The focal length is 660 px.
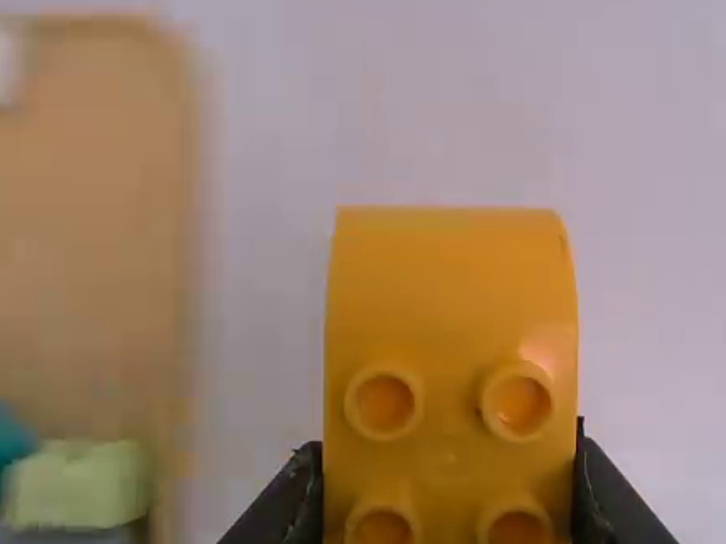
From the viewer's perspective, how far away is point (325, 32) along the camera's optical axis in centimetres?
27.3

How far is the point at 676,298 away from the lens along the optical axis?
0.789ft

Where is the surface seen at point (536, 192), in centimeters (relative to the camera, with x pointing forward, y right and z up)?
(25.3, 6.8, 3.1)

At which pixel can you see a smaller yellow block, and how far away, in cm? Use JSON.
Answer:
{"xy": [450, 438], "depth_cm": 8.0}

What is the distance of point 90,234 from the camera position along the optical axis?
26.1cm

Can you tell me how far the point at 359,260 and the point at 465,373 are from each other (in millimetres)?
20

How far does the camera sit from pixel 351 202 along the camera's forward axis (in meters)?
0.258

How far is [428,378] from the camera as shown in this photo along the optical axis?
0.265 feet

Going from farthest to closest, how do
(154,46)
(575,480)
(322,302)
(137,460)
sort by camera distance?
(154,46) > (322,302) > (137,460) > (575,480)

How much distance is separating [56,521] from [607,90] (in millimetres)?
246

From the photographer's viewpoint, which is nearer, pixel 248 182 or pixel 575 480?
pixel 575 480

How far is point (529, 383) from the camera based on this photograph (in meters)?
0.079

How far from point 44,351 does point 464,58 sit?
0.197 m

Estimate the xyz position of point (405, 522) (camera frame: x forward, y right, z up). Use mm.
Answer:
(80, 5, -30)

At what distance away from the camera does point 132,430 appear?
0.804ft

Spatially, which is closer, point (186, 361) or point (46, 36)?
point (186, 361)

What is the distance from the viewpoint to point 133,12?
276 mm

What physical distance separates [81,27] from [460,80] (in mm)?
156
